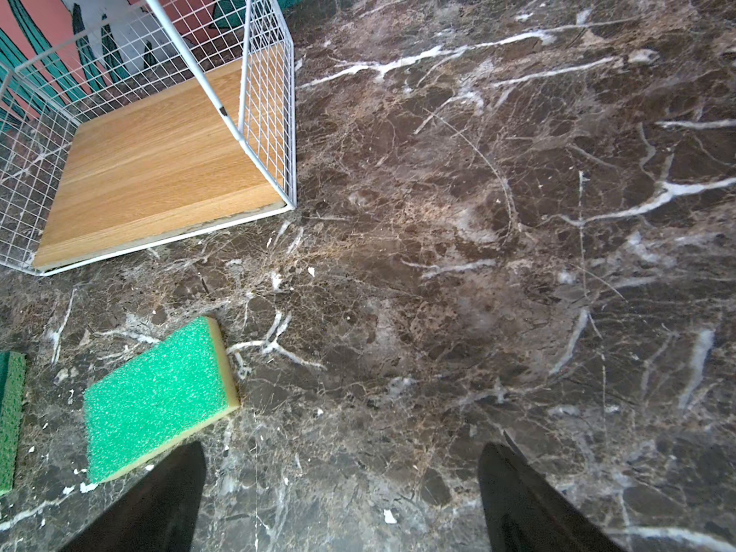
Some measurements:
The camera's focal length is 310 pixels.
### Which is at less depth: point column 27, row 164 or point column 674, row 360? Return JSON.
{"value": "point column 674, row 360"}

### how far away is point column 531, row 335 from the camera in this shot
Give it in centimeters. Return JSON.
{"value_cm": 19.6}

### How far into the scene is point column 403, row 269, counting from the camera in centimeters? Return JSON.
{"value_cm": 22.7}

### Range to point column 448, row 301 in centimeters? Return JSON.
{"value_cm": 21.3}

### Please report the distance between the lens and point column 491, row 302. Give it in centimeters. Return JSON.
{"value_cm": 20.7}

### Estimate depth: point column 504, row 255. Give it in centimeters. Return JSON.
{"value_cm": 21.5}

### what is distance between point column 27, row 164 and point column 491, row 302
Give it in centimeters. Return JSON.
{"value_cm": 60.6}

